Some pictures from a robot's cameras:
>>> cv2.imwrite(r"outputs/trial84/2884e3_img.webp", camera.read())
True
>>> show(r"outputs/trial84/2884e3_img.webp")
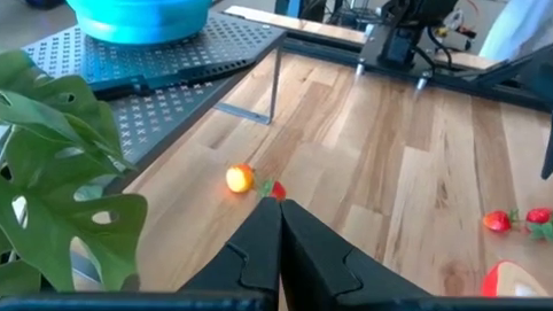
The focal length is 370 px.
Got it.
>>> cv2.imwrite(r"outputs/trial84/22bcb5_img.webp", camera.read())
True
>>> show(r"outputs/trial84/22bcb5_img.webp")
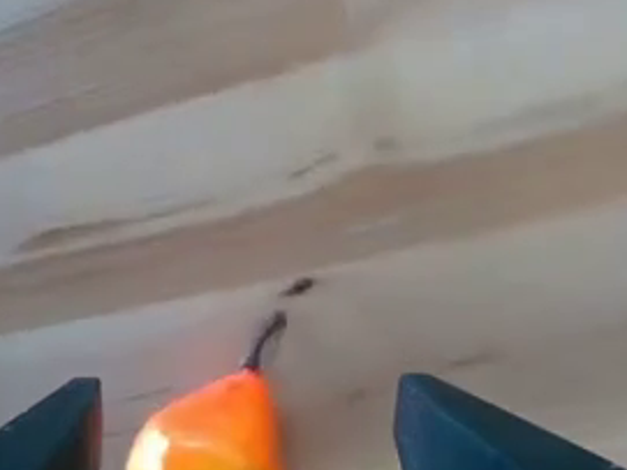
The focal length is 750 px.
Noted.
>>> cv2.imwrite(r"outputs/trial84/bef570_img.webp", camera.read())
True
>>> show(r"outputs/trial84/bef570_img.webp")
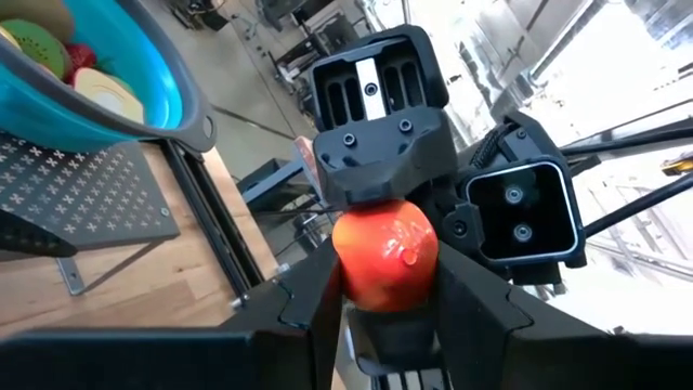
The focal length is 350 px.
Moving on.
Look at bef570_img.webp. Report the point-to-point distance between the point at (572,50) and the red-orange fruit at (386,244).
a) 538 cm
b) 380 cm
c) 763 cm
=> b) 380 cm
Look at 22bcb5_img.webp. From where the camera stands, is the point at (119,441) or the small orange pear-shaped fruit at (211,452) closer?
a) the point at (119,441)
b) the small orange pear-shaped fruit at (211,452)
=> b) the small orange pear-shaped fruit at (211,452)
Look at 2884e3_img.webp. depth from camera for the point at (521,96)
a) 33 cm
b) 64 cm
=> b) 64 cm
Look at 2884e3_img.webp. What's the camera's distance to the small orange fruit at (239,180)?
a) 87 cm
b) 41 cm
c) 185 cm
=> b) 41 cm
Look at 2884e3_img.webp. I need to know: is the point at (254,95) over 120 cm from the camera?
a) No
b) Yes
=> a) No
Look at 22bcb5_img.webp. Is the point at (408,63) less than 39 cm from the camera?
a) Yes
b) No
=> a) Yes
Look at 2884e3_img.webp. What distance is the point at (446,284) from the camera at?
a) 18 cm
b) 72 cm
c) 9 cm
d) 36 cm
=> d) 36 cm
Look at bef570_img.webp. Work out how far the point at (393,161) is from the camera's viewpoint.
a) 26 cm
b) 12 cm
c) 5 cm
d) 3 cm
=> b) 12 cm
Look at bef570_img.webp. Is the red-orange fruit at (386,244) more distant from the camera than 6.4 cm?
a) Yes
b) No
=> a) Yes
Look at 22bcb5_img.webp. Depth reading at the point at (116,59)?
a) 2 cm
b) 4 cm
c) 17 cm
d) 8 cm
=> c) 17 cm
